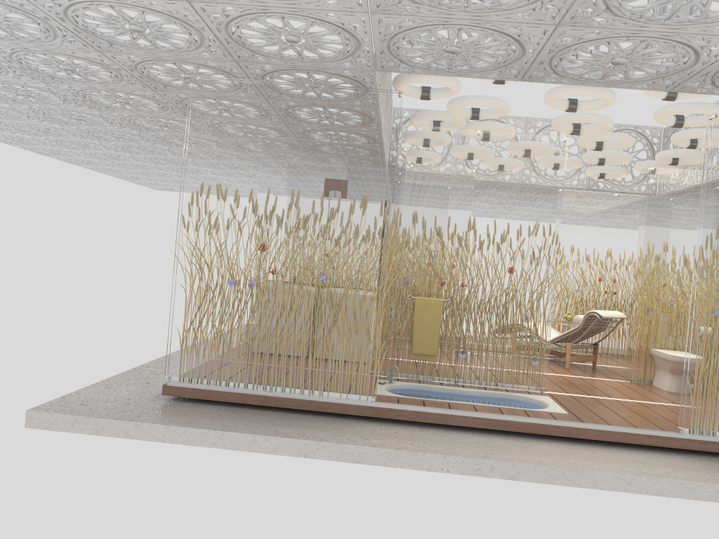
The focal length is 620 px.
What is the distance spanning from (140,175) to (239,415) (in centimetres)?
1169

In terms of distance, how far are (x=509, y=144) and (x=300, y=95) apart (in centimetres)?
233

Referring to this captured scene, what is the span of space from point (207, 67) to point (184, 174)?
1.10m

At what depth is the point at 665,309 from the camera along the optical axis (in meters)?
7.48

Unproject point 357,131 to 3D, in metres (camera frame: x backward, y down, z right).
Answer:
(-5.18, -1.15, -0.01)

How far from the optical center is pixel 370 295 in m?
5.18

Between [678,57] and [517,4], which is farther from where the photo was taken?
[678,57]

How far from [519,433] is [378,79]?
349 centimetres

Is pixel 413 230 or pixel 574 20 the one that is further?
pixel 413 230

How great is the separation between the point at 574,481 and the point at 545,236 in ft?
8.74

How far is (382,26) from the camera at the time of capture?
4276 millimetres

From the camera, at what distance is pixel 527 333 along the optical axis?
634 centimetres

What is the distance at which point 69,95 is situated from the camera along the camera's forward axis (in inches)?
286

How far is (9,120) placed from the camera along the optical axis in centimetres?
925

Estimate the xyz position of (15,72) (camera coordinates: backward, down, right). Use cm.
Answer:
(-643, -203, -355)

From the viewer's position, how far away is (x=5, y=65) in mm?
6175

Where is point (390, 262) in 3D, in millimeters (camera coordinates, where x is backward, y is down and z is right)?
(-6422, -76, 315)

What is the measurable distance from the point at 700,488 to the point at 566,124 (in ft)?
15.5

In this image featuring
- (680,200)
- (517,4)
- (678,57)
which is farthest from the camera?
(680,200)

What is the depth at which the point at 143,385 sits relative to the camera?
229 inches

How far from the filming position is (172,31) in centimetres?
476

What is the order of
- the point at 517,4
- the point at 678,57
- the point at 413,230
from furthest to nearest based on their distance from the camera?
1. the point at 413,230
2. the point at 678,57
3. the point at 517,4
